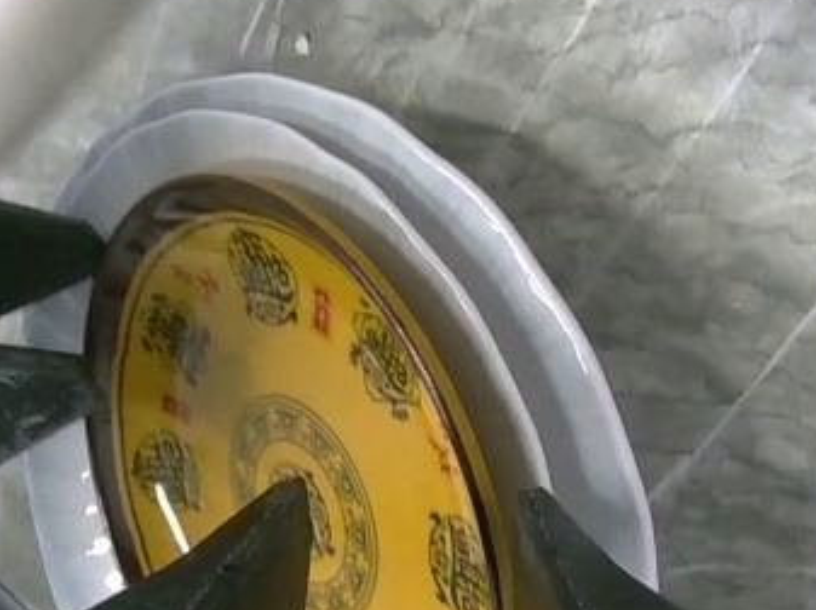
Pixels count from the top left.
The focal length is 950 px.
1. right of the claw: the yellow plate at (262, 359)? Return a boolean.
False
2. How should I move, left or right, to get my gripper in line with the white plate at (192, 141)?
Left.
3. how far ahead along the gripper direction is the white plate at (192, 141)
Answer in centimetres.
8.8 centimetres.
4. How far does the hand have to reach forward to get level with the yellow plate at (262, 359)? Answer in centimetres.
6.0 centimetres.
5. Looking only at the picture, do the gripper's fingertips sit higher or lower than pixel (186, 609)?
Higher.
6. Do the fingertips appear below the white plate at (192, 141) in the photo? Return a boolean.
True.
